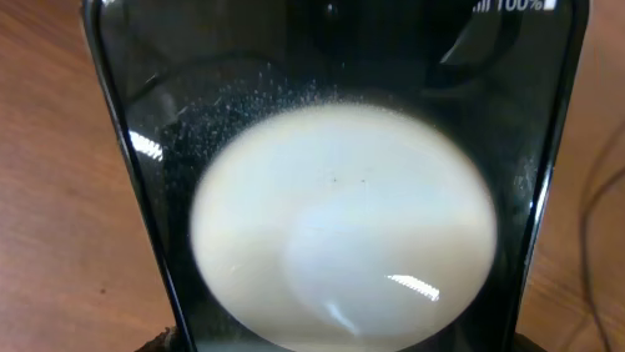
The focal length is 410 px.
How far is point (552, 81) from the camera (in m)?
0.067
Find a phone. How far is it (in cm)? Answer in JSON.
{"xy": [338, 114], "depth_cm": 7.2}
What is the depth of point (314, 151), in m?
0.074
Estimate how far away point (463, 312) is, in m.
0.087
